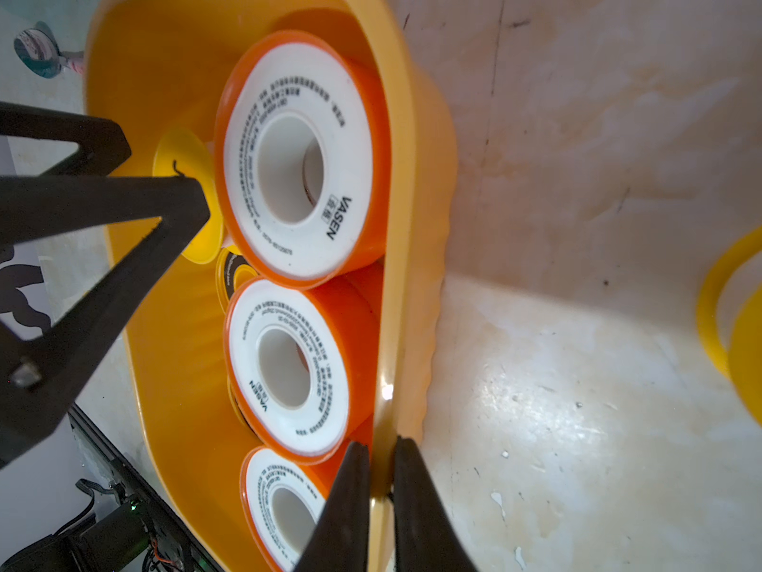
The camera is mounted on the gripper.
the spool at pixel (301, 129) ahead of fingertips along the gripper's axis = 0.057 metres
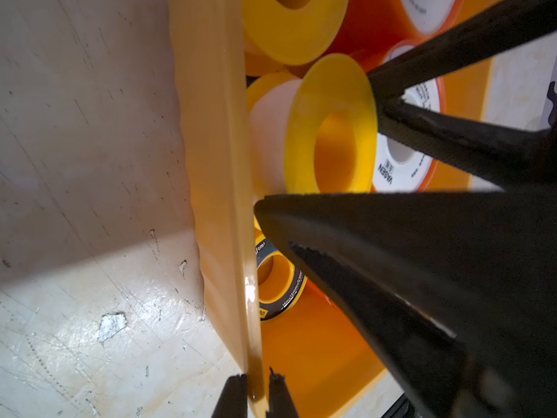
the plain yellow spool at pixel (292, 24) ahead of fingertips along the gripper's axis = 0.049 metres
